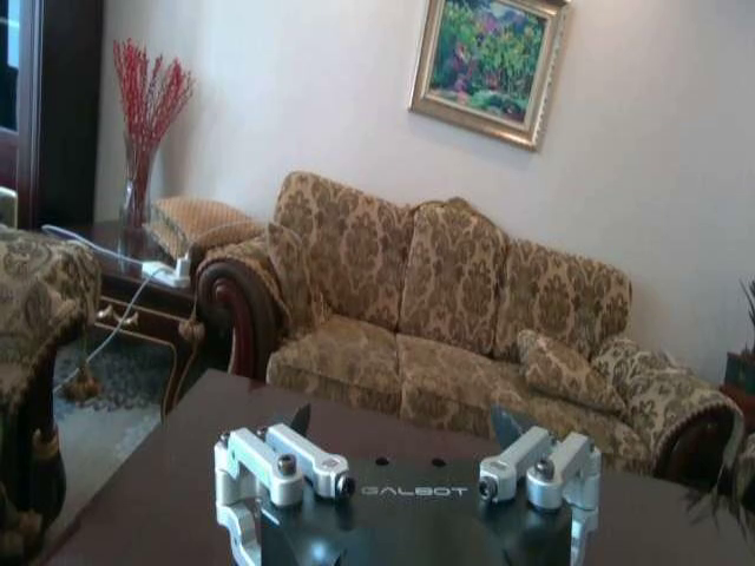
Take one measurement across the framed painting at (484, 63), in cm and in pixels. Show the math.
Real size ≈ 79.2 cm
Edges: (420, 51), (553, 76)
Size in the image = √((553 - 420)² + (76 - 51)²) = 135 px
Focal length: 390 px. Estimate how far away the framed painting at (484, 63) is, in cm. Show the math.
Distance from the camera = focal length × real size / size in the image = 390 × 79.2 / 135 = 228.8 cm
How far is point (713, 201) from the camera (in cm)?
237.1
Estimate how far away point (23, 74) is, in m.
1.82
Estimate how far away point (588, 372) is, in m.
1.77
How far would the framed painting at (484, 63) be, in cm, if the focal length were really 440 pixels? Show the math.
Distance from the camera = focal length × real size / size in the image = 440 × 79.2 / 135 = 258.1 cm
